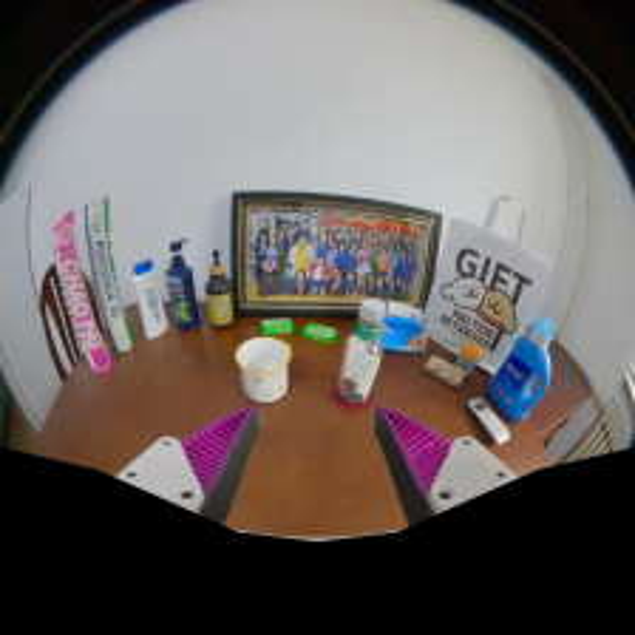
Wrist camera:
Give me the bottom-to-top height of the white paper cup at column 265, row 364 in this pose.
93 mm.
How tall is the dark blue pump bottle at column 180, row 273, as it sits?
175 mm.
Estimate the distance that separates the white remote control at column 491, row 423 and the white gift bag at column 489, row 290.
317 mm.
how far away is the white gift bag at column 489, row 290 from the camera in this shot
502 mm.
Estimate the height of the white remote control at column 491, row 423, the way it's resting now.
22 mm.
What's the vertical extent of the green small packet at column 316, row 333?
23 mm.
